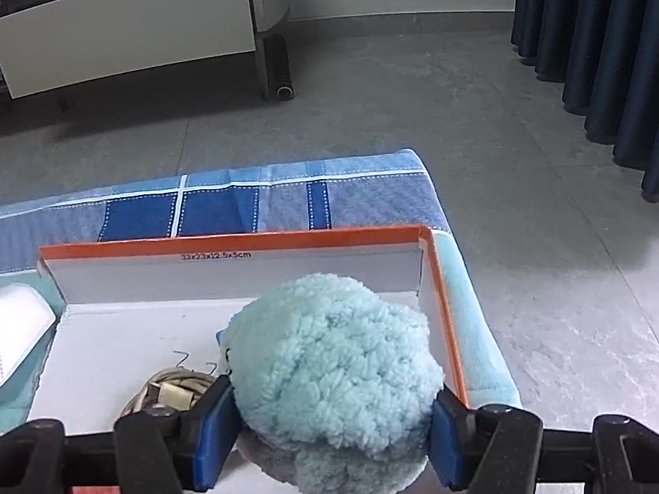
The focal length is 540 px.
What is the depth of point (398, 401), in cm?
10.7
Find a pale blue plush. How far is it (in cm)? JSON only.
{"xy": [338, 378], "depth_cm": 10.7}
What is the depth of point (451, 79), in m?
1.32
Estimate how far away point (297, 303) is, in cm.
11.8
